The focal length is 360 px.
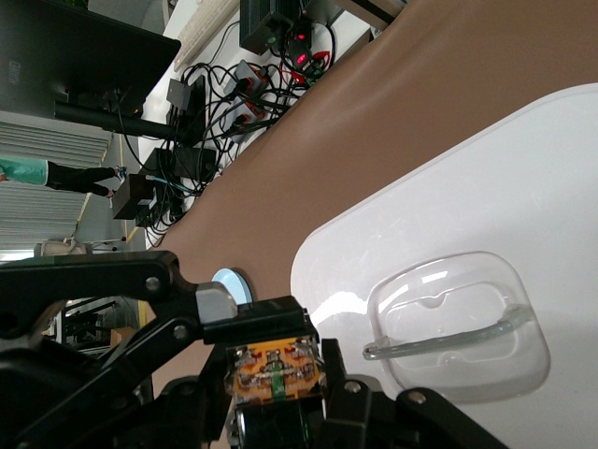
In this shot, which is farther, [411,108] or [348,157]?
[348,157]

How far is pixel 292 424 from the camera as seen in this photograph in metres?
0.123

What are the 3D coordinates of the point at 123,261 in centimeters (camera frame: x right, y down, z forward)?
(-5.8, 1.2, 11.7)

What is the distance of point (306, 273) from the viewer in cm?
37.1

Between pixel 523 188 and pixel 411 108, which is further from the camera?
pixel 411 108

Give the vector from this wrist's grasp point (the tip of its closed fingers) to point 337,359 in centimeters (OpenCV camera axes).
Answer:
(2.5, -0.9, -2.6)

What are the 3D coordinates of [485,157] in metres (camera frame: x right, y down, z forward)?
(0.120, -0.045, 0.235)

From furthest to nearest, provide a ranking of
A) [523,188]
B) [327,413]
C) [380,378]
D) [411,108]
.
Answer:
[411,108] → [380,378] → [523,188] → [327,413]

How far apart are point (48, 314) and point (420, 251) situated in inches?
9.12

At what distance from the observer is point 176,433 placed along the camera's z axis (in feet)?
0.290

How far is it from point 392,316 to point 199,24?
0.978m

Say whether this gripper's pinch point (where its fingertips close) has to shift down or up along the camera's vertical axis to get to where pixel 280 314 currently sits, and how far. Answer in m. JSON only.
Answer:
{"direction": "up", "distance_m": 0.027}

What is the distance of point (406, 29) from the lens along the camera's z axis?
450 mm

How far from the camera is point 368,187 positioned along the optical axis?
1.669 feet

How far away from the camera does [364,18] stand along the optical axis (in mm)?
448

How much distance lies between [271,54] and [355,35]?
221 mm

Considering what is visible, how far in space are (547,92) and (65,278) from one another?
41.1 cm

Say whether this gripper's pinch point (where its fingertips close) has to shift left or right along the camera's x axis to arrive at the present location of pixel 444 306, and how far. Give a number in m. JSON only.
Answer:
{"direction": "right", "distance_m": 0.112}

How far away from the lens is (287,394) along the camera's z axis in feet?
0.409

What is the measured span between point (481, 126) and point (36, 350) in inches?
16.45

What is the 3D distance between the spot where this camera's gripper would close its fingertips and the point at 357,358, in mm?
171

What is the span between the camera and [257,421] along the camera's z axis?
123mm

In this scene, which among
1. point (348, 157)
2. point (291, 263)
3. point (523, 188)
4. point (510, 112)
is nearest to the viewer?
point (523, 188)

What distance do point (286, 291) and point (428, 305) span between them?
403mm

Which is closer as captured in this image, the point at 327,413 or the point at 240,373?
the point at 327,413

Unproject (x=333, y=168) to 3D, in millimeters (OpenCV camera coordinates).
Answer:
(49, -89, 563)

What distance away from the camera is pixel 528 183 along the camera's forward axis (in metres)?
0.215
